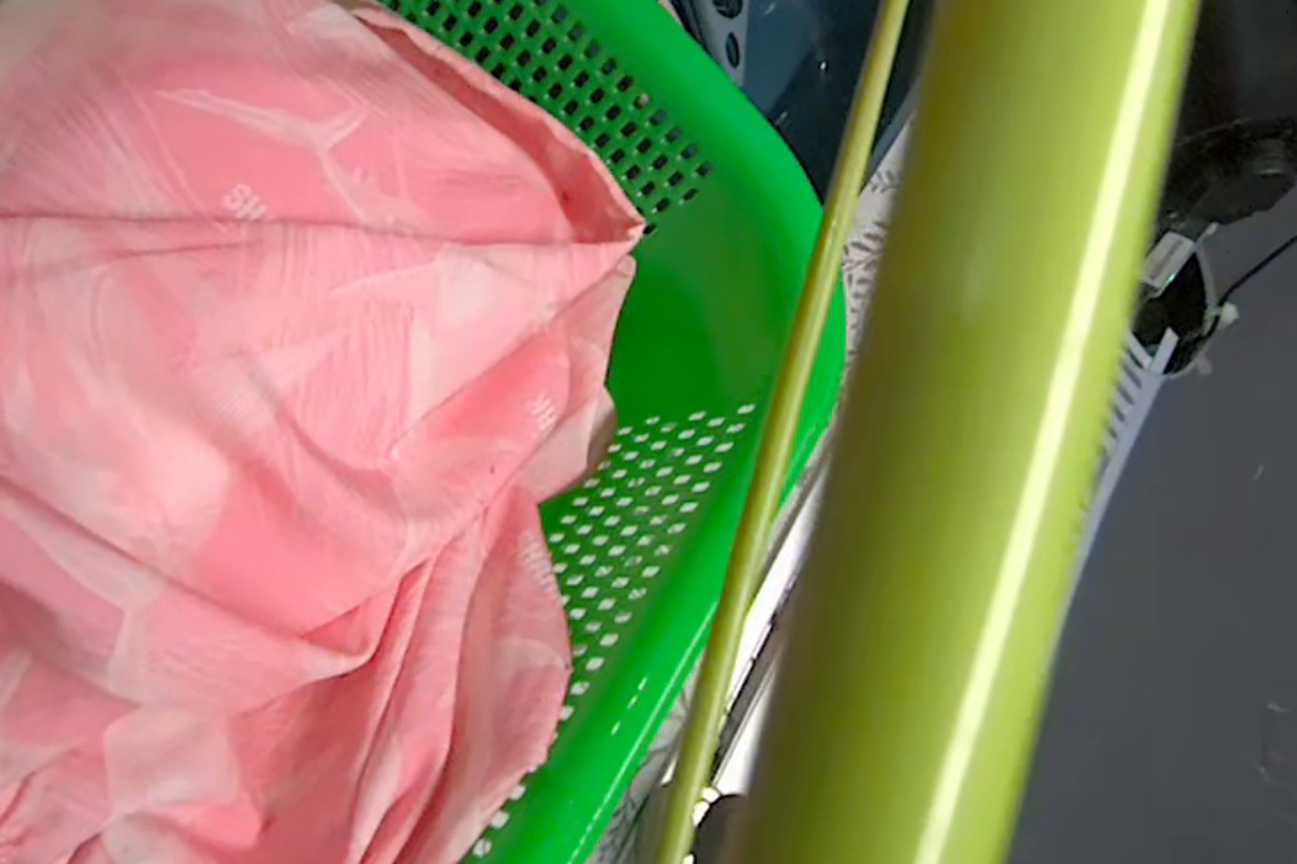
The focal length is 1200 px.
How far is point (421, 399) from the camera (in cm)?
32.6
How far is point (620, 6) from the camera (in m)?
0.369
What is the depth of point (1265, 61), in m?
0.448
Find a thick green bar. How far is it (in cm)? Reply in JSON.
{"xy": [1030, 227], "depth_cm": 5.9}
